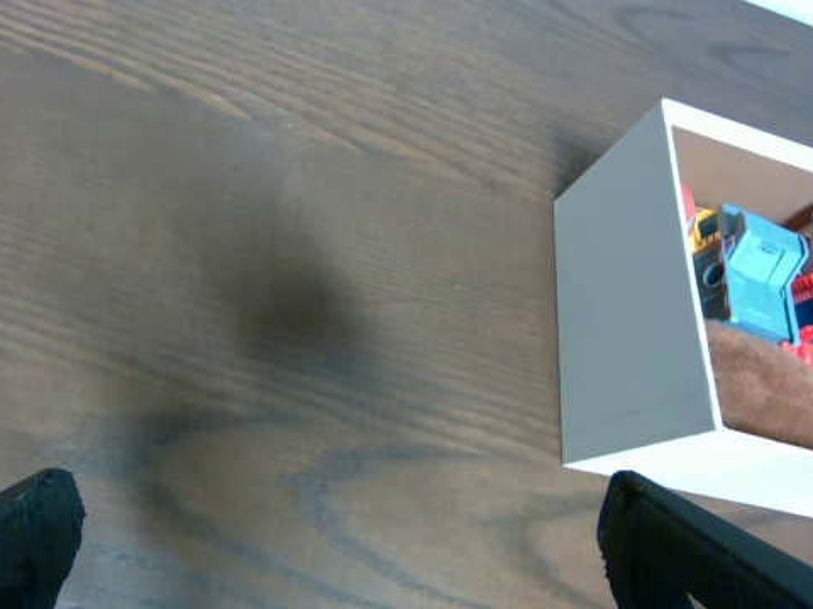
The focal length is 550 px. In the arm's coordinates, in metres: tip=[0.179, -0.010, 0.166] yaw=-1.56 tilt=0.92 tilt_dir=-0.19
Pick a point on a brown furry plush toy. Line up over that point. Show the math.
Brown furry plush toy: pixel (778, 403)
Where the gripper would land: (231, 537)
Offset right in the image ≈ 0.254 m
Offset up in the image ≈ 0.062 m
Image right, in the arm's axes = (cos(yaw), sin(yaw)) = (cos(-1.56), sin(-1.56)) = (0.011, -1.000)
Image up, in the arm's axes = (-sin(yaw), cos(yaw)) = (1.000, 0.011)
Move = offset right × image right + offset up × image up = 0.254 × (0.011, -1.000) + 0.062 × (1.000, 0.011) = (0.065, -0.253) m
Goal = tip + move = (0.179, -0.010) + (0.065, -0.253) = (0.244, -0.263) m
Distance to move = √(0.065² + (-0.253)²) = 0.261 m
Lined up already (within 0.02 m)? 0.261 ≥ 0.02, so no
